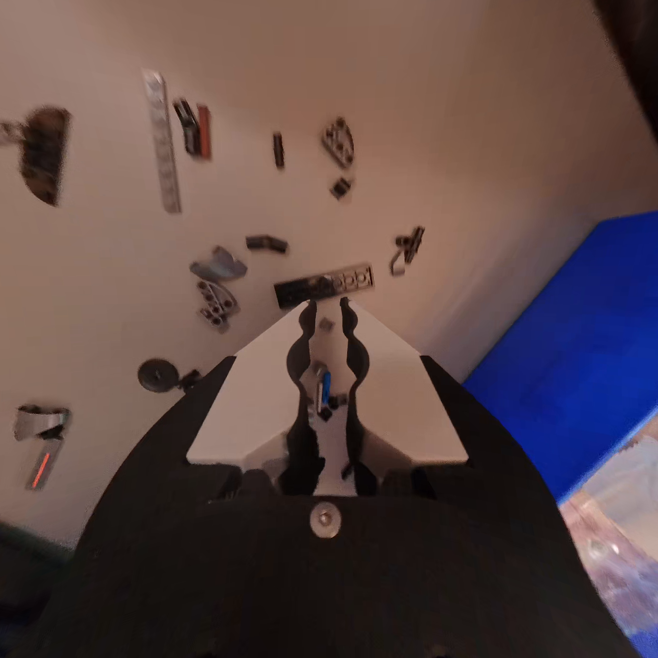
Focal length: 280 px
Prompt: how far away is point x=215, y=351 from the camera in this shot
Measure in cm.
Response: 18.6

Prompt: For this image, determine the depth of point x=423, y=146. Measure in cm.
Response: 16.7

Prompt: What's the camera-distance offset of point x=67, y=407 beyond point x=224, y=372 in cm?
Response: 9.5

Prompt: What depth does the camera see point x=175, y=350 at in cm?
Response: 18.2

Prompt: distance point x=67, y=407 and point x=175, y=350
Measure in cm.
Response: 8.1

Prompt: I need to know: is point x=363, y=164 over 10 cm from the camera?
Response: Yes.

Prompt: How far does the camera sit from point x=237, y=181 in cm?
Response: 15.9

